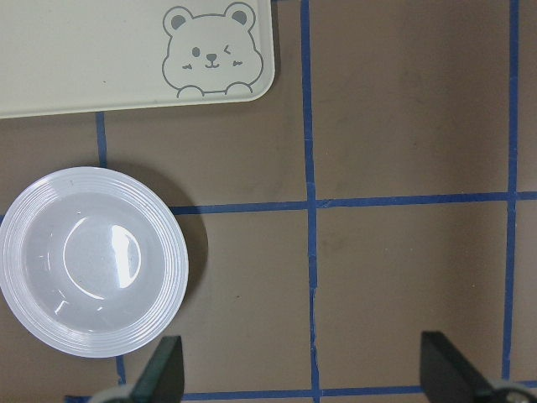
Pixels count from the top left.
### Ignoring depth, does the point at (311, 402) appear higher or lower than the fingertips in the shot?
Lower

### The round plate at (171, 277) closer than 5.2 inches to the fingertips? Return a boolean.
False

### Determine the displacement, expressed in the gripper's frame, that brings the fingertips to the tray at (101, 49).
Left by 8.1 inches; up by 7.8 inches; forward by 12.1 inches

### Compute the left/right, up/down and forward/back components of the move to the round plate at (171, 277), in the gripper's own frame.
Left by 5.0 inches; down by 2.5 inches; forward by 11.3 inches

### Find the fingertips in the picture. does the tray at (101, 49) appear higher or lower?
Higher

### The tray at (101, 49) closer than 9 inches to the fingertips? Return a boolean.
False

